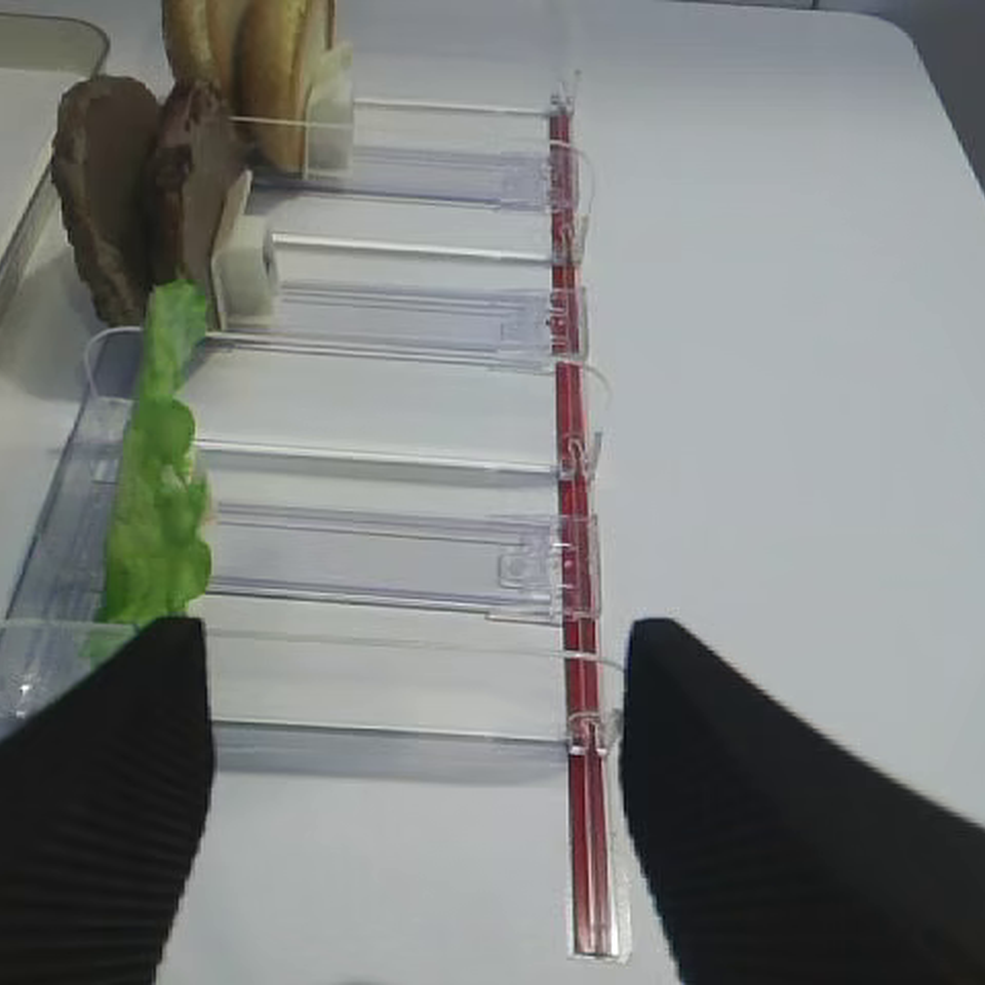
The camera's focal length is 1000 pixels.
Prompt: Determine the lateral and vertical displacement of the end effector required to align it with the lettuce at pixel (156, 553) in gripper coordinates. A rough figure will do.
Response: 7 cm left, 5 cm down

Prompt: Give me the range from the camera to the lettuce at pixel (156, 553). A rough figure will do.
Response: Approximately 26 cm

